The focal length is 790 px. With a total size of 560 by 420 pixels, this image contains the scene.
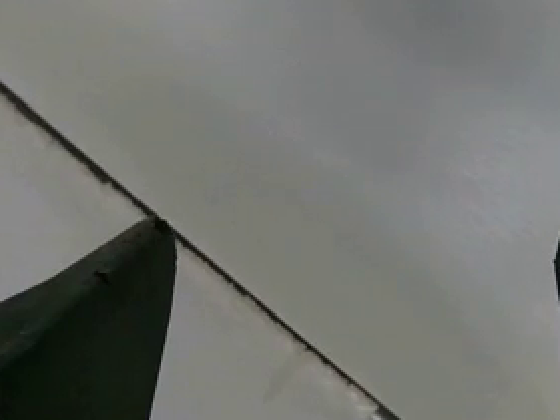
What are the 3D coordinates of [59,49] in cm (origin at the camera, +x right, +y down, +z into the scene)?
(-11.0, -8.2, 40.7)

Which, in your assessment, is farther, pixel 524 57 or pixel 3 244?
pixel 3 244

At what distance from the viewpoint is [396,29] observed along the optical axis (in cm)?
32.8

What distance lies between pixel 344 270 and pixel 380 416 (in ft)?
0.264

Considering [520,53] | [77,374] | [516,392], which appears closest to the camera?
[77,374]

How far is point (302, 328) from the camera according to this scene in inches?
16.07

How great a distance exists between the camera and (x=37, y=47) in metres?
0.413

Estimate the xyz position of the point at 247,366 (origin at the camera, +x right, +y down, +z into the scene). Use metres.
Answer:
(-0.015, 0.081, 0.429)

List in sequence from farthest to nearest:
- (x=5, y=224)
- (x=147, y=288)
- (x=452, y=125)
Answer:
(x=5, y=224), (x=452, y=125), (x=147, y=288)

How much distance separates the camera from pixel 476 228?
34.7cm

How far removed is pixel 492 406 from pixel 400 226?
9.9 cm

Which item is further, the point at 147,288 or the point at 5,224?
the point at 5,224

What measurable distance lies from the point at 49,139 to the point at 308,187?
14.7 cm

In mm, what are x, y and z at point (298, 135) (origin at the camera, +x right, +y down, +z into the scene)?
(9, -35, 368)

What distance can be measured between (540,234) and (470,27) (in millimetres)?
95

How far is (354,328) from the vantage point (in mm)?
395

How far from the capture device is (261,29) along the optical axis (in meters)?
0.355

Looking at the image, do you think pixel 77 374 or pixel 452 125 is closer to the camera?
pixel 77 374

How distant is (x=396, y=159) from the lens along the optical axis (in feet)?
1.153

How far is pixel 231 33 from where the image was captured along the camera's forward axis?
362mm

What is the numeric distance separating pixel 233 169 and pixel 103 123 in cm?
7.5

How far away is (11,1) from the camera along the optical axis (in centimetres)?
40.9

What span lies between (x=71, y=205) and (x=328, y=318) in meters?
0.151
